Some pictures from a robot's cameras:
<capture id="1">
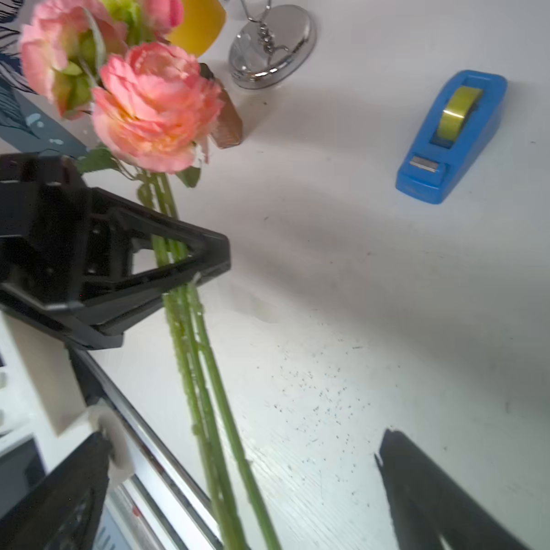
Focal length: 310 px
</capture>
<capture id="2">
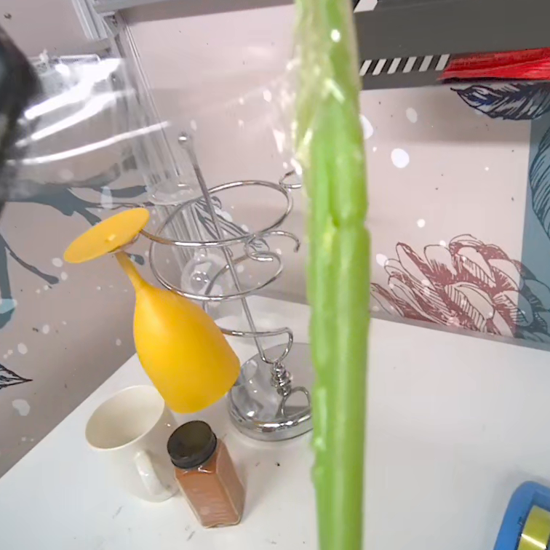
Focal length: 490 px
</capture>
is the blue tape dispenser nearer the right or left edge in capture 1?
Right.
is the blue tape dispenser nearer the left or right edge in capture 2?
Right.
